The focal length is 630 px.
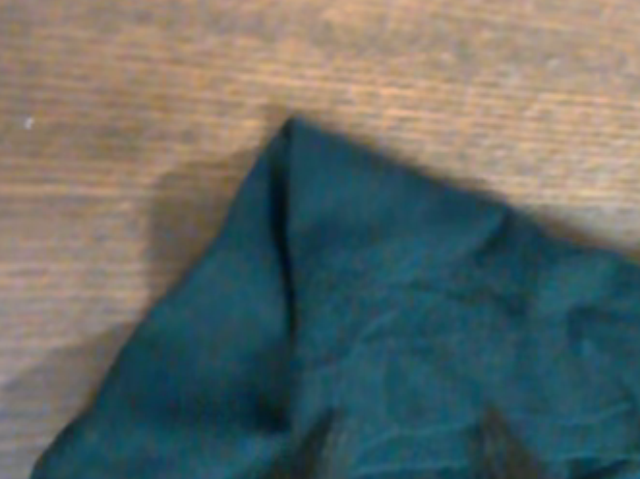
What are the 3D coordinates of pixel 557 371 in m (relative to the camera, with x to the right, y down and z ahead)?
(0.059, 0.033, 0.151)

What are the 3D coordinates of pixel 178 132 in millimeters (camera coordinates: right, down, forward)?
(-31, -24, 146)

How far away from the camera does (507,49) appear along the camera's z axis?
15.4cm

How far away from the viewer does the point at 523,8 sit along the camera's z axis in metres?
0.154

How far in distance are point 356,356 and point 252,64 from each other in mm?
72

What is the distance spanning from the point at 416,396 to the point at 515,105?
77 millimetres

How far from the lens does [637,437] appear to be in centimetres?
15.0

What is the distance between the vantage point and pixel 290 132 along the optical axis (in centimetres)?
14.6

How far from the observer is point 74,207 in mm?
144

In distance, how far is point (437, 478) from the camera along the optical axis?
0.510ft

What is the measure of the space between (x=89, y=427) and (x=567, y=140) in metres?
0.132

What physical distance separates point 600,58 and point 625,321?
7.0 cm

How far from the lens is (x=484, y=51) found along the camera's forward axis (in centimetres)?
15.3

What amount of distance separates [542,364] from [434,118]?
0.219ft

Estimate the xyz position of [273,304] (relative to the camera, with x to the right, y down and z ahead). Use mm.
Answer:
(-10, 14, 145)

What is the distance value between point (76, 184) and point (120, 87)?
0.075 ft

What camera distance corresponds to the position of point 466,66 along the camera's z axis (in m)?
0.153

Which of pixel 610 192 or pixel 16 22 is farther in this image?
pixel 610 192

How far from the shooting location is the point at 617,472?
0.156 m
